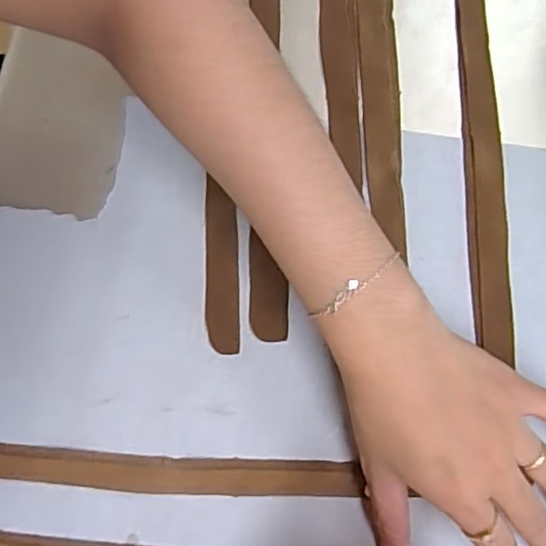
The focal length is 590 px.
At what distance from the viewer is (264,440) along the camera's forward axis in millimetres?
339

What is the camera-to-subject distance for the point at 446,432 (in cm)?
27.6

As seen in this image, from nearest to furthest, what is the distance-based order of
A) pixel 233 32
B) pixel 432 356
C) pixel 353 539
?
1. pixel 233 32
2. pixel 432 356
3. pixel 353 539

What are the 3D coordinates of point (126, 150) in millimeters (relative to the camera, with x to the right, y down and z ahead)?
(-88, -75, 355)

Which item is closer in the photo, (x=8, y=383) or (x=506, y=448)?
(x=506, y=448)

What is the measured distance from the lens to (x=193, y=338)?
1.135 ft

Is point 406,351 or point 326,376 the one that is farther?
point 326,376

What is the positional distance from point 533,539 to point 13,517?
274 mm

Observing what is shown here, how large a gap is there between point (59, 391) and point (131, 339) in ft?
0.164

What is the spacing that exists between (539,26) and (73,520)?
15.86 inches

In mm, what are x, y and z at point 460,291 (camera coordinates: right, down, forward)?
(111, 11, 341)

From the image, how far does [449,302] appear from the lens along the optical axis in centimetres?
34.2

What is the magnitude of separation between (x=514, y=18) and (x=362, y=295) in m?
0.222

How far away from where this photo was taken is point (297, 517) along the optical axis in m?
0.338

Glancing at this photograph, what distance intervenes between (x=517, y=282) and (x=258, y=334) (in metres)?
0.156

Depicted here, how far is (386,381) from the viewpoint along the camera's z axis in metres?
0.277

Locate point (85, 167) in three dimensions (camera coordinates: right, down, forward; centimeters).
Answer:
(-11.5, -6.5, 36.1)

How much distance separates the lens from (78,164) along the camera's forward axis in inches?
14.23

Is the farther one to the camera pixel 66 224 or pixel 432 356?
pixel 66 224

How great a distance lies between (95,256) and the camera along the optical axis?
35.5cm

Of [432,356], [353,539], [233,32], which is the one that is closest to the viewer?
[233,32]

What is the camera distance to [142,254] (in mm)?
351

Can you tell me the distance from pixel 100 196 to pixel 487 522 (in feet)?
0.891
